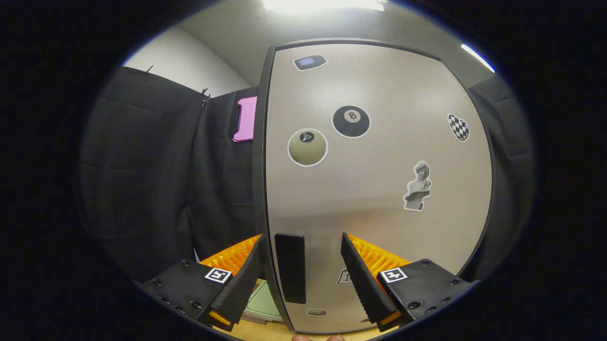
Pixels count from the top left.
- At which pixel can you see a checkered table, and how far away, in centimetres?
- I can't see the checkered table here.
- Give a pixel on a pale cabinet door, and its distance along the optical axis in centimetres.
- x=379, y=190, 15.3 centimetres
- Could you estimate how far point x=346, y=180 is from the camera?
- About 16.1 centimetres.
